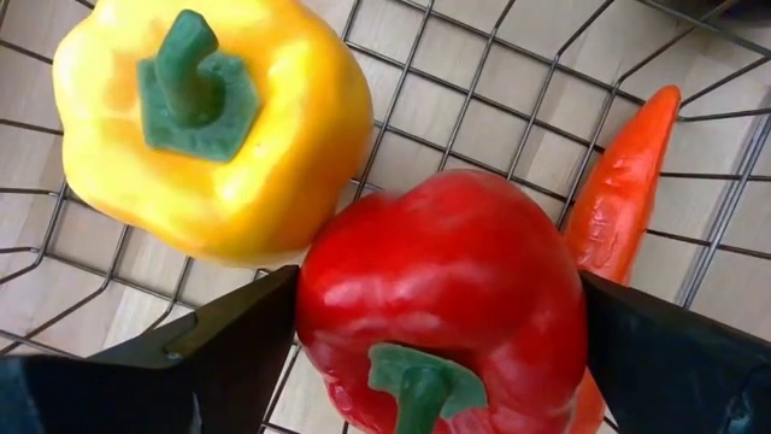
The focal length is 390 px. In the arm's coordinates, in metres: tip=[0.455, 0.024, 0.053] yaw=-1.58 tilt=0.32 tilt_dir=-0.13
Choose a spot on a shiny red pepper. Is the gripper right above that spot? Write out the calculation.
Shiny red pepper: pixel (440, 300)
Where the gripper would land: (425, 289)
Error right in the picture: about -0.001 m
Error up in the picture: about 0.004 m
Picture right, in the arm's axes = (cos(yaw), sin(yaw)) = (cos(-1.58), sin(-1.58)) = (-0.009, -1.000)
Picture up, in the arm's axes = (-sin(yaw), cos(yaw)) = (1.000, -0.009)
Move = error right * picture right + error up * picture up = -0.001 * (-0.009, -1.000) + 0.004 * (1.000, -0.009) = (0.004, 0.001) m
Target = tip + move = (0.455, 0.024) + (0.004, 0.001) = (0.459, 0.025) m
Distance to move = sqrt(0.004^2 + 0.001^2) = 0.004 m
Lined up (within 0.02 m)? 0.004 < 0.02, so yes
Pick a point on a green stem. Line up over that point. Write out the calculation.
Green stem: pixel (212, 121)
Where the gripper would land: (425, 289)
Error right in the picture: about -0.051 m
Error up in the picture: about 0.043 m
Picture right, in the arm's axes = (cos(yaw), sin(yaw)) = (cos(-1.58), sin(-1.58)) = (-0.009, -1.000)
Picture up, in the arm's axes = (-sin(yaw), cos(yaw)) = (1.000, -0.009)
Move = error right * picture right + error up * picture up = -0.051 * (-0.009, -1.000) + 0.043 * (1.000, -0.009) = (0.043, 0.051) m
Target = tip + move = (0.455, 0.024) + (0.043, 0.051) = (0.498, 0.075) m
Distance to move = sqrt(0.043^2 + 0.051^2) = 0.067 m
Lined up already (within 0.02 m)? 0.067 >= 0.02, so no
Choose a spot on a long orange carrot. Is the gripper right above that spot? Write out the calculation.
Long orange carrot: pixel (621, 192)
Where the gripper would land: (425, 289)
Error right in the picture: about 0.080 m
Error up in the picture: about 0.029 m
Picture right, in the arm's axes = (cos(yaw), sin(yaw)) = (cos(-1.58), sin(-1.58)) = (-0.009, -1.000)
Picture up, in the arm's axes = (-sin(yaw), cos(yaw)) = (1.000, -0.009)
Move = error right * picture right + error up * picture up = 0.080 * (-0.009, -1.000) + 0.029 * (1.000, -0.009) = (0.028, -0.080) m
Target = tip + move = (0.455, 0.024) + (0.028, -0.080) = (0.483, -0.056) m
Distance to move = sqrt(0.028^2 + (-0.080)^2) = 0.085 m
Lined up (within 0.02 m)? 0.085 >= 0.02, so no
